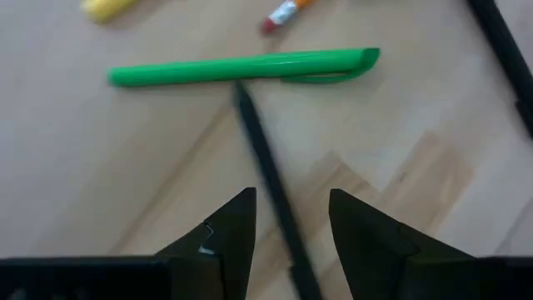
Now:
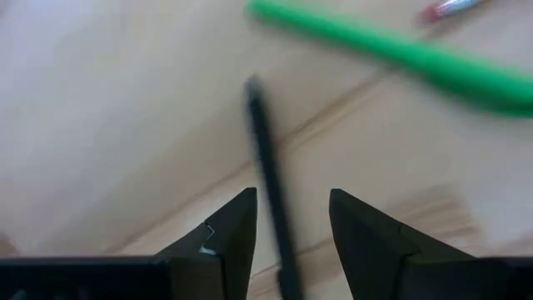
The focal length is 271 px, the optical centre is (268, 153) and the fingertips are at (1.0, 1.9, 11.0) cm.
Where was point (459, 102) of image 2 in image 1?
[312, 86]
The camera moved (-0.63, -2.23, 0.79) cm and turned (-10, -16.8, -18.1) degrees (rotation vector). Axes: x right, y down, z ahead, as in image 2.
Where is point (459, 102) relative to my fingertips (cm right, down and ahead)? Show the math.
Match in image 1: (312, 86)
Lens distortion: small
Without the rotation = (312, 86) rotated by (10, 16.8, 18.1) degrees = (436, 57)
Shift in y = 57 - 102 = -45 px
Pixels from centre = 57 - 153 = -96 px
Depth = (focal length * move down - pixels from centre * move ahead) / shift = (271 * (-2.23) - (-96) * 0.79) / (-45) = (-604.33 - (-75.84)) / (-45) = -528.49 / (-45) = 11.7 cm
Right of the camera ≈ 8.4 cm
Down from the camera ≈ -2.2 cm
From the fingertips = (right, down, depth) - fingertips = (8.4, -2.2, 11.7) - (1.0, 1.9, 11.0) = (7.4, -4.1, 0.7) cm
Between the fingers? no
